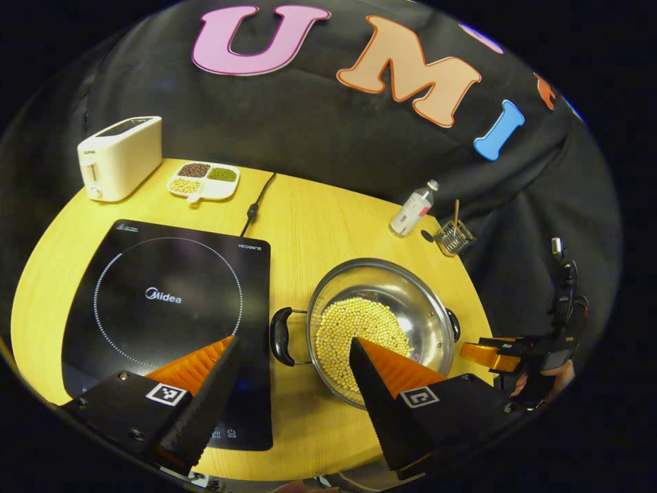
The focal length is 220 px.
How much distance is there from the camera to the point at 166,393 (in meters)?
0.052

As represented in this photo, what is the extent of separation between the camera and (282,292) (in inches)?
12.79

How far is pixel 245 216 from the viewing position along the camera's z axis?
40.3cm

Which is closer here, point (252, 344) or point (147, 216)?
point (252, 344)

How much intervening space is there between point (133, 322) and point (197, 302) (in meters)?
0.088

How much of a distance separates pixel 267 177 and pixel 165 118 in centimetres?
34.4

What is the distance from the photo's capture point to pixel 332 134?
0.465 metres

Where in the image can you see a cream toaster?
[120, 157]

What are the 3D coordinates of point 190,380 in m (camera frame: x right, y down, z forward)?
(-0.067, 0.079, 0.075)

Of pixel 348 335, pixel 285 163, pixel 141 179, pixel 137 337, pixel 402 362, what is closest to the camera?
pixel 402 362

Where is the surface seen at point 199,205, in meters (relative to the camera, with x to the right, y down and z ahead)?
(-0.255, -0.097, 0.375)

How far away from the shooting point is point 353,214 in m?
0.544

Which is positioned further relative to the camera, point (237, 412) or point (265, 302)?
point (265, 302)

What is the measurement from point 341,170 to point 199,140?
0.387 meters

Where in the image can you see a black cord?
[255,206]

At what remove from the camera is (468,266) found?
722 mm

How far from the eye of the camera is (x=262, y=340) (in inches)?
8.74

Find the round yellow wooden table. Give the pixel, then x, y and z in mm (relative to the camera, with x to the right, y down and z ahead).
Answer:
(311, 226), at (-36, -48, 457)

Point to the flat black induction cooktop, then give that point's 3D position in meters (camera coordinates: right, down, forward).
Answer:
(167, 322), at (-0.177, 0.097, 0.181)

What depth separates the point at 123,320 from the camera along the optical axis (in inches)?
5.94

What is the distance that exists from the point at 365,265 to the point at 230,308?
0.200m
